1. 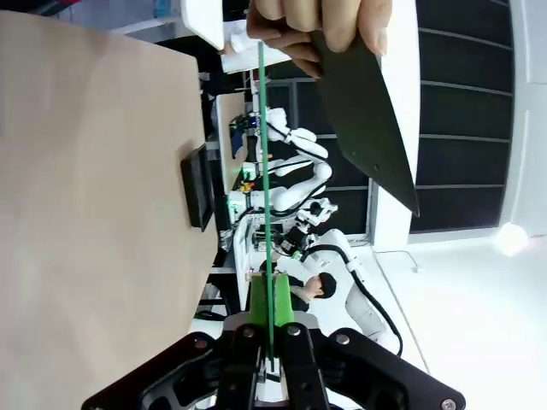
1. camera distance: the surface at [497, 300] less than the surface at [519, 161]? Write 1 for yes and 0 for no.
1
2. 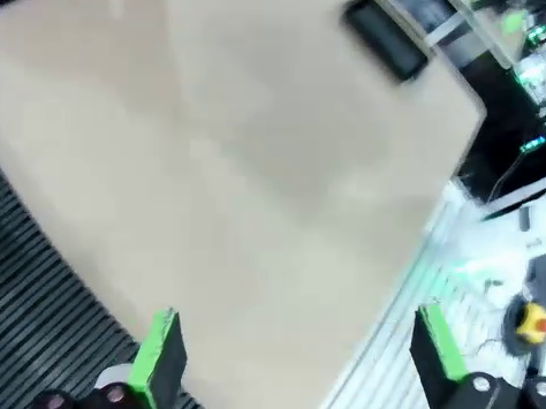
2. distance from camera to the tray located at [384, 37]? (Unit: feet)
2.4 feet
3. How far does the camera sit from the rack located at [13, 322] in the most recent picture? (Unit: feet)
0.9 feet
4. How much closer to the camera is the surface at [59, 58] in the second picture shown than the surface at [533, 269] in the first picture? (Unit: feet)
11.7 feet
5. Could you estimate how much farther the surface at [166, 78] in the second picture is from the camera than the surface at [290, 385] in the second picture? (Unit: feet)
0.2 feet
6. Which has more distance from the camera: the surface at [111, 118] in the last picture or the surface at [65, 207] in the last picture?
the surface at [111, 118] in the last picture
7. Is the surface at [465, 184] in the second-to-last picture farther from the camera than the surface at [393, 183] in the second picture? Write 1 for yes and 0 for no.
1
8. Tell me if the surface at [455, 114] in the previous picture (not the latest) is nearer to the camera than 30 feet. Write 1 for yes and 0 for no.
1
